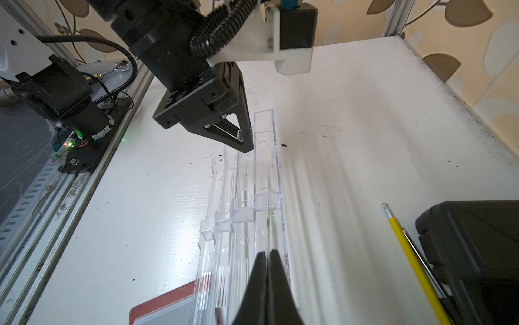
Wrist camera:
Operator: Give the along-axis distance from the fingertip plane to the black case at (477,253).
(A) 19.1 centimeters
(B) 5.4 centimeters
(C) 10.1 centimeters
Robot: B
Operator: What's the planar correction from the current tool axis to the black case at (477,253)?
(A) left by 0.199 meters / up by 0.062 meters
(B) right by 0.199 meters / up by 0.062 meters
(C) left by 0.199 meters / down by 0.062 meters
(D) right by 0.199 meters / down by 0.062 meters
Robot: D
